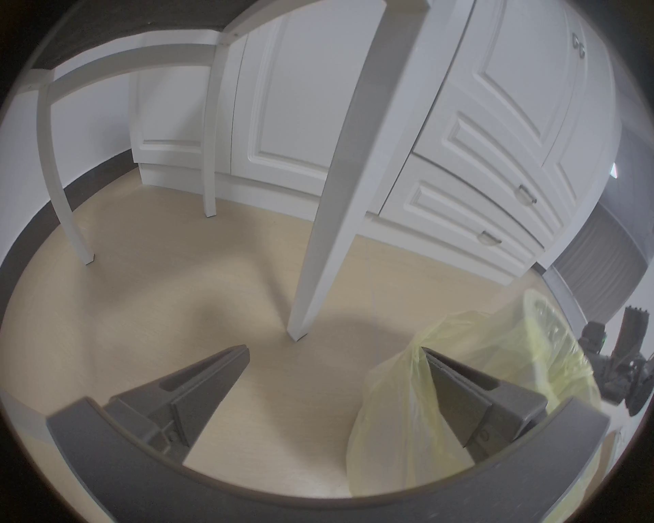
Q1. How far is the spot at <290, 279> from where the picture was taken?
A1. 13.3 inches

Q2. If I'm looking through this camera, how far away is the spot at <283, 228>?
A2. 17.3 inches

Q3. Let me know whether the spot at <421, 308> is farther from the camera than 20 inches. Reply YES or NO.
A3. NO

